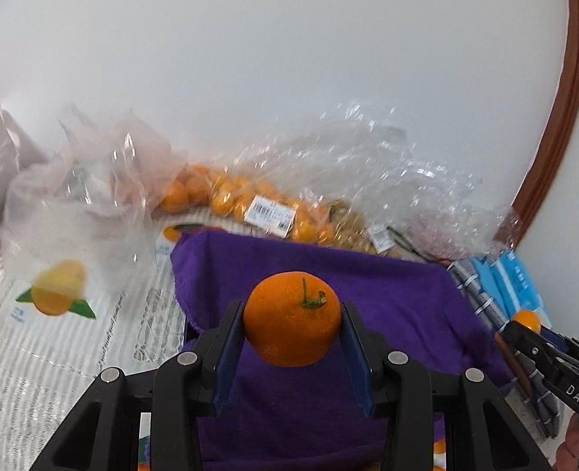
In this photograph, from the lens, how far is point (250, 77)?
1.082ft

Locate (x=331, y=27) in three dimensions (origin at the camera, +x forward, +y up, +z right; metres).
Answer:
(0.300, 0.305, 0.060)

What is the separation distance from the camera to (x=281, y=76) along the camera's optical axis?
336 millimetres

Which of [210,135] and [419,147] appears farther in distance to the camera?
[419,147]

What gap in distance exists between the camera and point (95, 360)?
14.1 centimetres

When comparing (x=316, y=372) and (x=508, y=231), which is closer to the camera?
(x=316, y=372)

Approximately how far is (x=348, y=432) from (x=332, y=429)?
0.01 m

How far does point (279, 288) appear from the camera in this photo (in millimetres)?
107

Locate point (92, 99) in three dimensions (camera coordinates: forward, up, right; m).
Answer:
(0.295, 0.218, -0.314)

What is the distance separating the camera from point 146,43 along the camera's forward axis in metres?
0.27

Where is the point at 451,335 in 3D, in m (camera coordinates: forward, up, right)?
(0.268, -0.123, 0.200)

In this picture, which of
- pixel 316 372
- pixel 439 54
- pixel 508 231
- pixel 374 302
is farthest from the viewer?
pixel 508 231

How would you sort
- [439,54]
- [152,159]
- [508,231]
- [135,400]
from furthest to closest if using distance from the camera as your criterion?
1. [508,231]
2. [439,54]
3. [152,159]
4. [135,400]

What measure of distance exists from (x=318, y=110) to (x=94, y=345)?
39.8cm

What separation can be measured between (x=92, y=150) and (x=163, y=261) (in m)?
0.13

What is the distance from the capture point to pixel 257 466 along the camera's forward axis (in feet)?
0.33

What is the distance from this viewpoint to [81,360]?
0.446 ft

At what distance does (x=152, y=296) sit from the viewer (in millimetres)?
209

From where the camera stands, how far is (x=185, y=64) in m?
0.30

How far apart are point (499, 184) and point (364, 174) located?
0.41 m

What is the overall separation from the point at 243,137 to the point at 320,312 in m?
0.33

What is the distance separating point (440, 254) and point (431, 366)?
21.4cm

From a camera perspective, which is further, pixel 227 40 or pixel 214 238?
pixel 227 40
